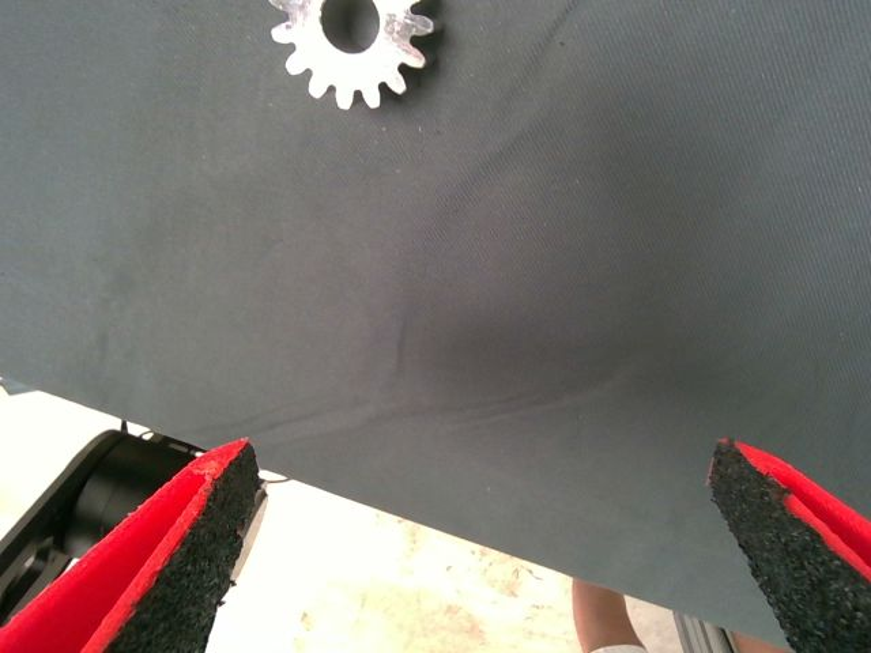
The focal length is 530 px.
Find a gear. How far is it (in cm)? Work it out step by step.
Location: (349, 71)
Edge pixels: (290, 55), (422, 55)
Size in pixels = 422 − 290 = 132 px
Actual size ≈ 3.5 cm
Distance from the camera = focal length × actual size / size in pixels = 530 × 3.5 / 132 = 14.1 cm
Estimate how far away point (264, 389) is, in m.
0.225
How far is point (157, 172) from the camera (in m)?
0.181
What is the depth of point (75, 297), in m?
0.212
